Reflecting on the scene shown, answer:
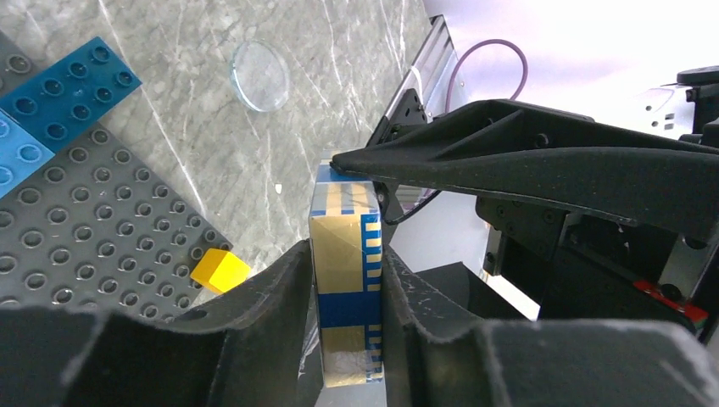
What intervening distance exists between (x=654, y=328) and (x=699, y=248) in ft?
0.351

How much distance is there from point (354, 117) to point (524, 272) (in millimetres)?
313

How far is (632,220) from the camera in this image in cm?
10.5

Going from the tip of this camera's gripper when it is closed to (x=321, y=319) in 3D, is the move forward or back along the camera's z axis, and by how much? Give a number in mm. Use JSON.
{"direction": "back", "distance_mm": 32}

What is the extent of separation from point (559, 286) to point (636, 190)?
0.204 feet

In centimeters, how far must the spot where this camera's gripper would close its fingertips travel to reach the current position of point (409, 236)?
41.8

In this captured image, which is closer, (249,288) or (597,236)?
(249,288)

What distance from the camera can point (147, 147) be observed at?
10.15 inches

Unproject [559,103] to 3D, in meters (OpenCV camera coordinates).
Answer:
(0.367, -0.186, 0.664)

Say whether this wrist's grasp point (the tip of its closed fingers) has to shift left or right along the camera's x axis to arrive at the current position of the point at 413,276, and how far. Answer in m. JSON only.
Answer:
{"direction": "right", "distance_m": 0.022}

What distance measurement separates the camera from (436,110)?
2.056 ft

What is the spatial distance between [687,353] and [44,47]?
0.296m

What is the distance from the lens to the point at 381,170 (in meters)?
0.136

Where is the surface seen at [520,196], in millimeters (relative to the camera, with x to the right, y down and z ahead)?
(54, -3, 121)

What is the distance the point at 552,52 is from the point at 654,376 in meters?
0.686

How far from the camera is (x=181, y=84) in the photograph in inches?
10.87

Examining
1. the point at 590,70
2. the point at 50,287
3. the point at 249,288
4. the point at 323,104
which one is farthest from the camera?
the point at 590,70

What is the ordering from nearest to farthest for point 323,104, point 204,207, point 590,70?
point 204,207 → point 323,104 → point 590,70

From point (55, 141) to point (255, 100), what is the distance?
159 mm

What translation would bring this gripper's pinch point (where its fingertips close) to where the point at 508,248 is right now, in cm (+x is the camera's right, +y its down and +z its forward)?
(8.4, 0.4, 4.0)

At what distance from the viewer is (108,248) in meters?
0.222

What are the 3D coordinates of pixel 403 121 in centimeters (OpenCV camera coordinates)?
(6.4, -12.1, 52.5)

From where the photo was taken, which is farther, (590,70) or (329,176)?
(590,70)

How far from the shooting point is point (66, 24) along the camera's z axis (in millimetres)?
218

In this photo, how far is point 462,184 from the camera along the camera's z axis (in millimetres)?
127

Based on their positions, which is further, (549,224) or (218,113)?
(218,113)

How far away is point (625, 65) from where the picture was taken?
0.558 m
